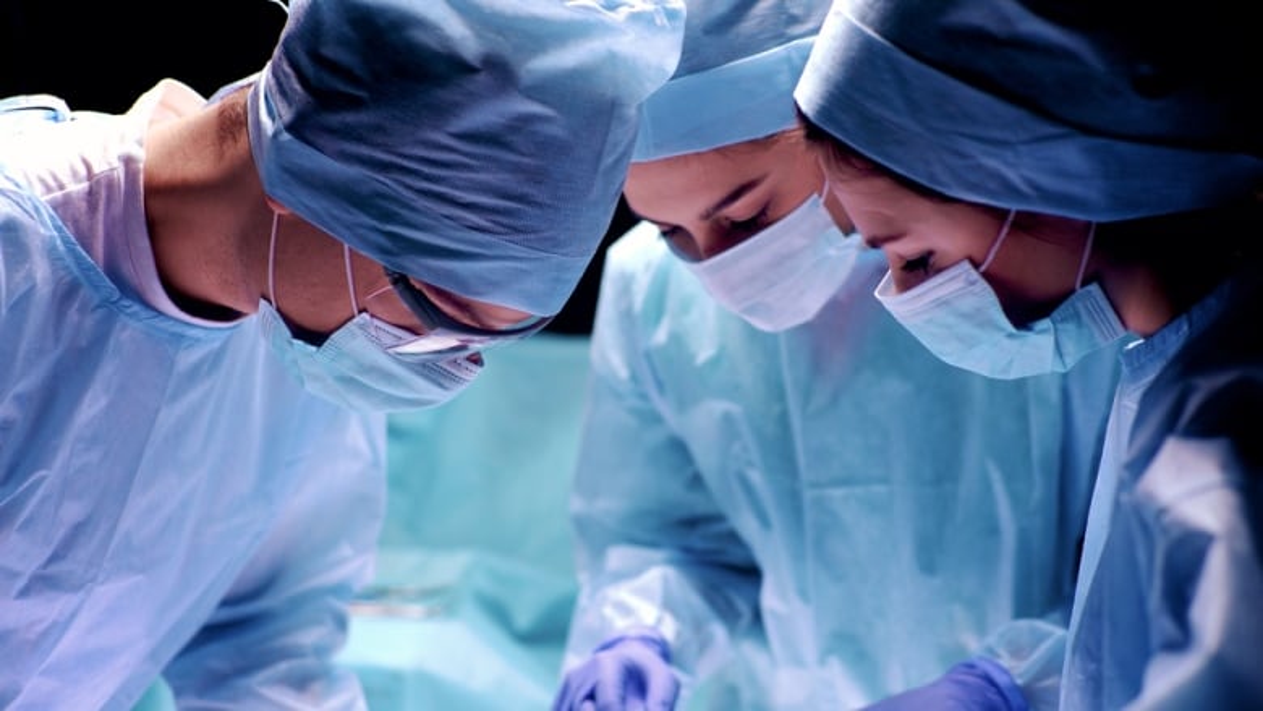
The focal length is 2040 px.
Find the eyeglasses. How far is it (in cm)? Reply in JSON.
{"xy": [449, 326], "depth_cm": 129.6}
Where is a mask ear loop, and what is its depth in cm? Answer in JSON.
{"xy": [272, 264], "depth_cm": 130.8}
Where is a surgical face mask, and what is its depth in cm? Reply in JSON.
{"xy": [986, 326], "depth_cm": 121.6}
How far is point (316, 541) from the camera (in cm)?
157.7
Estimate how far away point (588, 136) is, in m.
1.226
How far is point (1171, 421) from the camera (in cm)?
108.9
